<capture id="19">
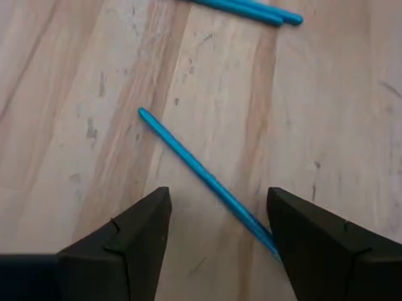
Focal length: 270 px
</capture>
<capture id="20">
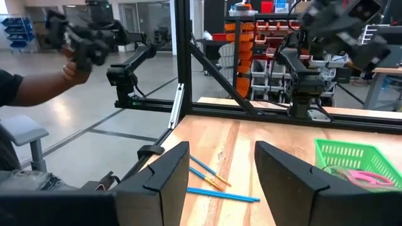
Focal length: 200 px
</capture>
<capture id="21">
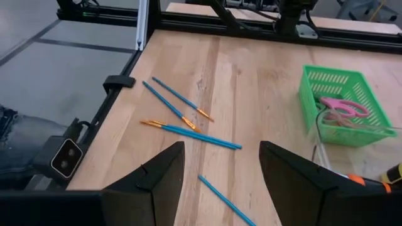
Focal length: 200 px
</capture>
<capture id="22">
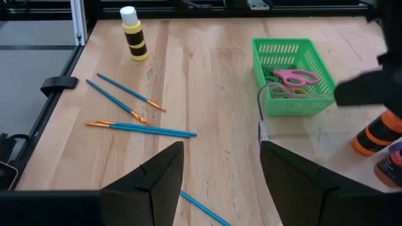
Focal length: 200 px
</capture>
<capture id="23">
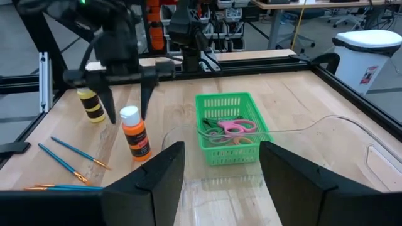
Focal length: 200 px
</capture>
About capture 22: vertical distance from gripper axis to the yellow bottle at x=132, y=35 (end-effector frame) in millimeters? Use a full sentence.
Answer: Seen from the wrist camera, the yellow bottle at x=132, y=35 sits off the gripper axis vertically, at 61 millimeters up.
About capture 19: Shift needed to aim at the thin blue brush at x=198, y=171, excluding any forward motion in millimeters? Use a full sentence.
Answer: Centering the claw on the thin blue brush at x=198, y=171 means moving it 7 millimeters left and 9 millimeters up.
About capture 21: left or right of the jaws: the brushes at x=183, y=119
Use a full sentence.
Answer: Horizontally, the brushes at x=183, y=119 are offset from the gripper to the left.
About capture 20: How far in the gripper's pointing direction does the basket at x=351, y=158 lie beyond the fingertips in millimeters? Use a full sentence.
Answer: Ignoring sideways offset, the basket at x=351, y=158 is ahead of the fingertips along the approach axis by 262 millimeters.
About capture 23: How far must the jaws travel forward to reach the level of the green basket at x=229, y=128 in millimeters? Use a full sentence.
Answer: The remaining forward travel before the fingers are even with the green basket at x=229, y=128 is 241 millimeters.
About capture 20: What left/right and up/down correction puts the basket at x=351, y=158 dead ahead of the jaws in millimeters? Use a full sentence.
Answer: To line the gripper up with the basket at x=351, y=158, it should move 299 millimeters right and 176 millimeters down.
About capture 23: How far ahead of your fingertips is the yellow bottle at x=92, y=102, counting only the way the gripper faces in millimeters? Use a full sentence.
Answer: In the gripper's forward direction, the gap from the tips to the yellow bottle at x=92, y=102 measures 306 millimeters.
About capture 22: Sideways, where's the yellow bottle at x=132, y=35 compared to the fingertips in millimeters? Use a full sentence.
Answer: The horizontal offset in the image from the tool tip to the yellow bottle at x=132, y=35 is 140 millimeters left.
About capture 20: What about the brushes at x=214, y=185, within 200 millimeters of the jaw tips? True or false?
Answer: False
